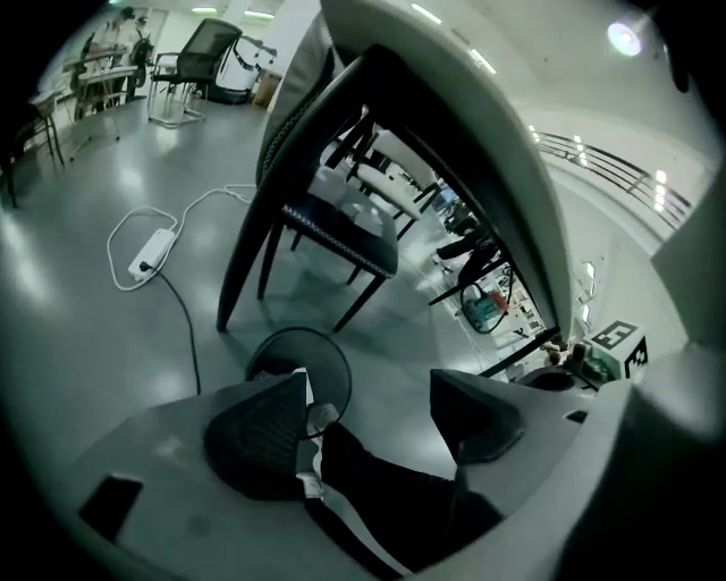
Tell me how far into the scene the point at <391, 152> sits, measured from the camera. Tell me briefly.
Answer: Its depth is about 908 millimetres.
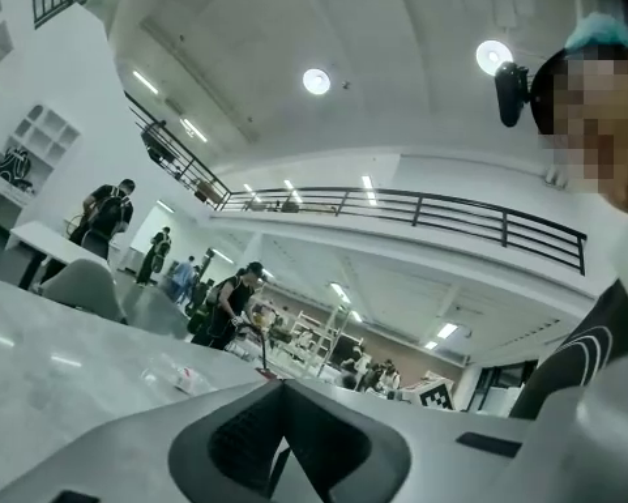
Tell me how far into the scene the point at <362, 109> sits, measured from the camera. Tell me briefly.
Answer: Its depth is about 4120 millimetres.
